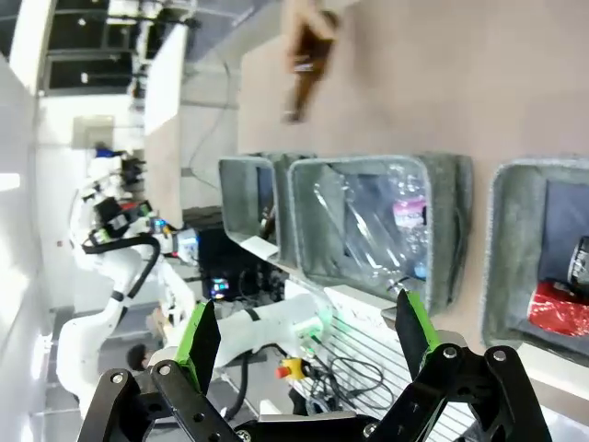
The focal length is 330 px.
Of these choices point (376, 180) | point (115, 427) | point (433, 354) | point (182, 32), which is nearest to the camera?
point (115, 427)

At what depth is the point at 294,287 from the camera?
3.421 ft

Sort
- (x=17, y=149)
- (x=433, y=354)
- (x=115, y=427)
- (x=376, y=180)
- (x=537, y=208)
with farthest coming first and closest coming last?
(x=17, y=149) → (x=376, y=180) → (x=537, y=208) → (x=433, y=354) → (x=115, y=427)

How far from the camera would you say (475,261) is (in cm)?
41.5

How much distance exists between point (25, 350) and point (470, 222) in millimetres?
4367

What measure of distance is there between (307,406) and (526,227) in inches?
35.04

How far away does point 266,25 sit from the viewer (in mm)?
2376

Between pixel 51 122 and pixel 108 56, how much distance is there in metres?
1.464

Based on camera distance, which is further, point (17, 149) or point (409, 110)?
point (17, 149)

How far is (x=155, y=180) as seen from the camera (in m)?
2.179

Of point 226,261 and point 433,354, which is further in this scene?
point 226,261

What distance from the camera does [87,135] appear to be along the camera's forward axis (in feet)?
15.469

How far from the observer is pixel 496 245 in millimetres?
315

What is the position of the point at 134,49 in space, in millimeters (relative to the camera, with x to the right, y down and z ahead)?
(-2713, -3037, 4689)

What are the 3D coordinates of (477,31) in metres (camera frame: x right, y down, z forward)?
(0.251, -0.269, 0.357)

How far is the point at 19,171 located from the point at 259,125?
4530 mm

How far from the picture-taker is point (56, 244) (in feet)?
15.161

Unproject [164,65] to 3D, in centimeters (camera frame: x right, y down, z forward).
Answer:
(-84.1, -104.7, 188.2)

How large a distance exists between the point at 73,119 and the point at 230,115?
12.461ft

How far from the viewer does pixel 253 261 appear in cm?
241.6

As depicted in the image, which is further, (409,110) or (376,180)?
(376,180)

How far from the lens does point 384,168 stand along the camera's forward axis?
20.18 inches

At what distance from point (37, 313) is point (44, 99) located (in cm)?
340.1
